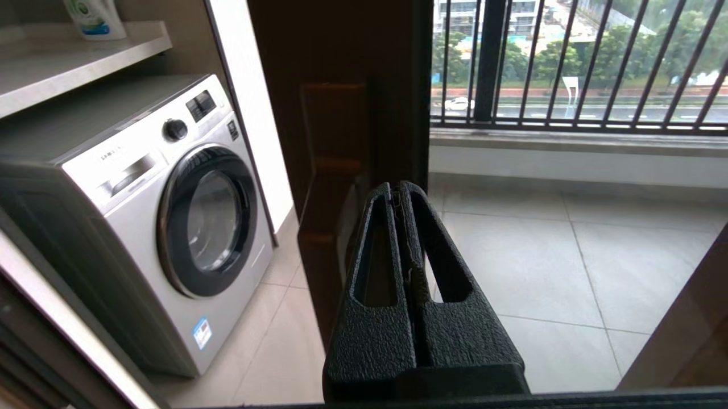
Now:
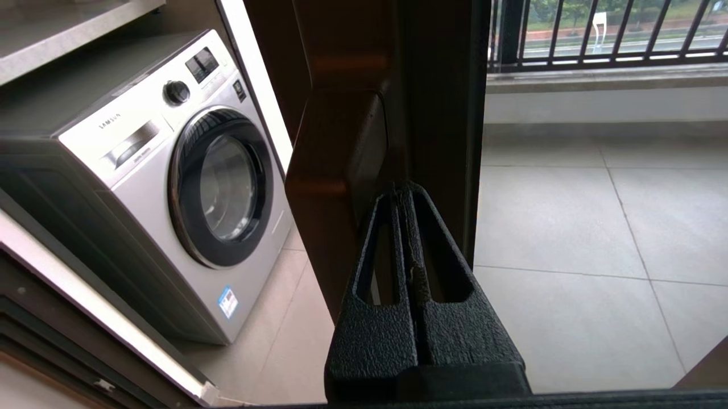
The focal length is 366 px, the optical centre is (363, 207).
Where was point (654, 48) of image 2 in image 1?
[610, 117]
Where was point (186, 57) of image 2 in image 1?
[187, 98]
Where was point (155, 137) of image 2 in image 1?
[151, 169]
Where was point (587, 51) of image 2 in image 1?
[553, 115]
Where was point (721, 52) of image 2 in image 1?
[665, 126]
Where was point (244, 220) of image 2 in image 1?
[226, 252]
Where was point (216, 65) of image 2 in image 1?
[213, 106]
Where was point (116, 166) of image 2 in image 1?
[111, 194]
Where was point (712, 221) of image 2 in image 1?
[662, 276]
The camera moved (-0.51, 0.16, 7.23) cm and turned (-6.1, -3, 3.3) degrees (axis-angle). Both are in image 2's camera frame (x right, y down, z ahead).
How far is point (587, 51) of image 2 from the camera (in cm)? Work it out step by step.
Same point in image 1: (553, 115)
Lens distortion: small
Without the rotation = (553, 115) rotated by (6.1, 3, -3.3) degrees = (578, 57)
Disparity in x = 578 - 587 = -9 px, too small to triangulate
Depth: about 160.1 cm
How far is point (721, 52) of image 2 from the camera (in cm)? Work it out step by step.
Same point in image 1: (665, 126)
Lens distortion: small
Without the rotation = (665, 126) rotated by (6.1, 3, -3.3) degrees = (703, 60)
Disparity in x = 703 - 721 = -18 px
Pixels from centre = 703 - 363 = 340 px
Depth = (focal length * move right - pixels from centre * move ahead) / disparity = (366 * (-0.51) - 340 * 7.23) / (-18) = (-186.66 - 2458.2) / (-18) = -2644.86 / (-18) = 146.9 cm
